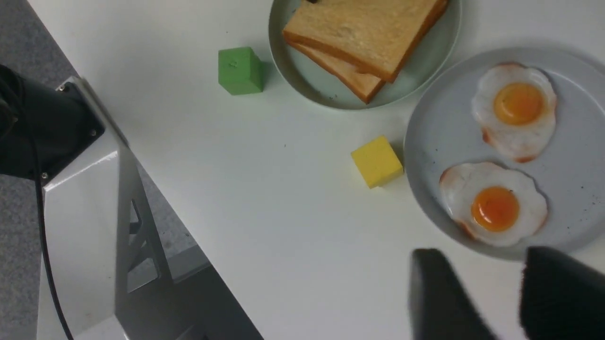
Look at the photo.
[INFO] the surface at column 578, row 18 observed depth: 15.7 in
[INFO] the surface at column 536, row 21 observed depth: 16.0 in
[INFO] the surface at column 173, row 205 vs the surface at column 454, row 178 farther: The surface at column 173, row 205
